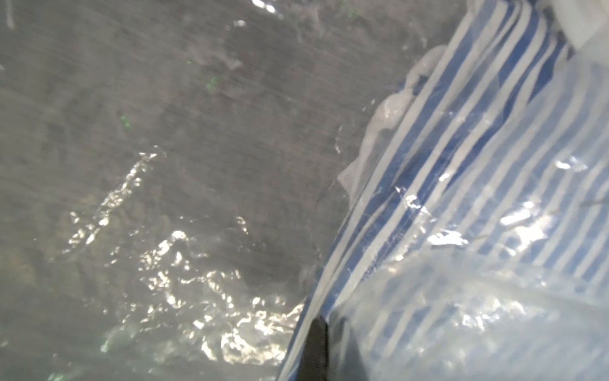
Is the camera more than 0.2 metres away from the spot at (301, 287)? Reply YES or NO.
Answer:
NO.
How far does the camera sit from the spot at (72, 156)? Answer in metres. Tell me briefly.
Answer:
It's about 0.10 metres away.
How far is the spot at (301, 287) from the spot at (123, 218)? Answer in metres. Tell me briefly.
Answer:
Estimated: 0.08 metres.
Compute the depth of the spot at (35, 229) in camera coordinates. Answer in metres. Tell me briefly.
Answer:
It's 0.11 metres away.
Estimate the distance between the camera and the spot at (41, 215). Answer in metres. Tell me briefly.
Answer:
It's roughly 0.11 metres from the lens.
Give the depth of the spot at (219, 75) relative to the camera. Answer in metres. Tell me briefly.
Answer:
It's about 0.10 metres away.
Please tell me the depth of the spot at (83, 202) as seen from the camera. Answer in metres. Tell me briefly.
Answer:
0.11 metres, roughly.
